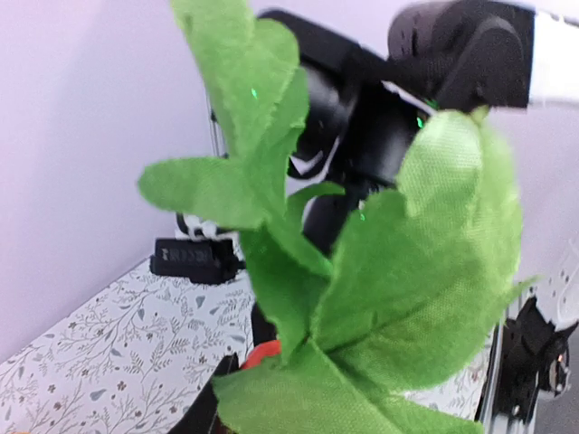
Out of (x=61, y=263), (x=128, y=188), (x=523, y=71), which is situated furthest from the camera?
(x=128, y=188)

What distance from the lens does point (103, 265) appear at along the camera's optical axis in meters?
0.583

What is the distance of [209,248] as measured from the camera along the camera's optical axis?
0.172 meters

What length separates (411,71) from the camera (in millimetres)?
129

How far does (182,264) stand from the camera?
6.74 inches

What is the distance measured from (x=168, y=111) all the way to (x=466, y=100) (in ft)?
2.139

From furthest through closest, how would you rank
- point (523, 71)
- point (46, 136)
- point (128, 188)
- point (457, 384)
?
point (128, 188), point (46, 136), point (457, 384), point (523, 71)

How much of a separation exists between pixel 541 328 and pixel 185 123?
31.20 inches

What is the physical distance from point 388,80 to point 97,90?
1.848 ft

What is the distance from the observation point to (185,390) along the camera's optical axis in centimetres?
38.9

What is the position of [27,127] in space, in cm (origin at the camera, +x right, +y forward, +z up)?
(-44.4, 38.5, 14.7)

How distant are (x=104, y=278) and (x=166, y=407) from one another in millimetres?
350

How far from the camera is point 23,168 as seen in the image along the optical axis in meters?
0.396

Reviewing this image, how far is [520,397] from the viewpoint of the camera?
0.314 m

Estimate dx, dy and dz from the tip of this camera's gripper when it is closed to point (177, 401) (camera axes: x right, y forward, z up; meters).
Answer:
(-0.158, 0.278, -0.222)

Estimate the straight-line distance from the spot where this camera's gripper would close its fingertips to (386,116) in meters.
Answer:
0.126

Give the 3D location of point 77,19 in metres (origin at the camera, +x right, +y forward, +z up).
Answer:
(-0.381, 0.394, 0.352)

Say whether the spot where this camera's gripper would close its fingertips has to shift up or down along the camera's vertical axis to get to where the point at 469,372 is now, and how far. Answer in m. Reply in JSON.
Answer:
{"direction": "down", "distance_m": 0.196}

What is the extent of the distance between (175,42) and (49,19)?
0.299 meters

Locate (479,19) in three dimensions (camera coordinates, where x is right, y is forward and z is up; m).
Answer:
(0.089, 0.103, 0.089)

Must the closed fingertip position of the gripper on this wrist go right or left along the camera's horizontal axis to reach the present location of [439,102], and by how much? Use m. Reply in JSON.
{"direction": "right", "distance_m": 0.071}

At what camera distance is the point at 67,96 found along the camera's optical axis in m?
0.434

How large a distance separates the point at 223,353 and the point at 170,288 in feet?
0.639

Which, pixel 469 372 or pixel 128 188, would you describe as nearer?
pixel 469 372

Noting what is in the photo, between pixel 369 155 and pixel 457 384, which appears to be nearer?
pixel 369 155

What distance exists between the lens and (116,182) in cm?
57.3

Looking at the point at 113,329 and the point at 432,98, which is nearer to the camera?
the point at 432,98
